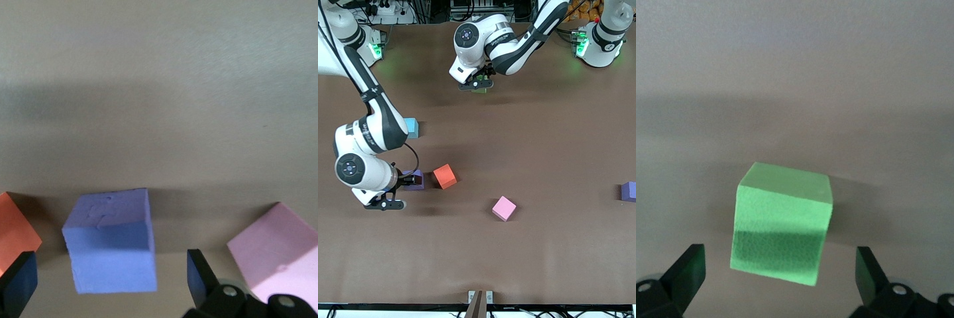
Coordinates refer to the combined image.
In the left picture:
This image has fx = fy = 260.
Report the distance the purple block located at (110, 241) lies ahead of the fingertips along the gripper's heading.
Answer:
1.3 cm
